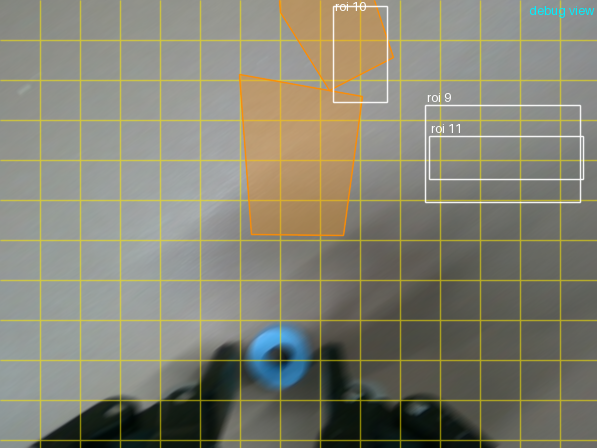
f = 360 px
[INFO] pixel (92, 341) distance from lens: 15.6 centimeters
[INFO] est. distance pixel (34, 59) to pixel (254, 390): 17.0 centimeters
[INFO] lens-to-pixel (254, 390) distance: 15.8 centimeters
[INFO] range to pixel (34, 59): 15.2 centimeters
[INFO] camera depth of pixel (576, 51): 15.4 centimeters
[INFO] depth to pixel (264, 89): 15.4 centimeters
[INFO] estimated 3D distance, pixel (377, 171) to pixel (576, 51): 10.0 centimeters
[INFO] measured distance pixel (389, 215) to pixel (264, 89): 7.6 centimeters
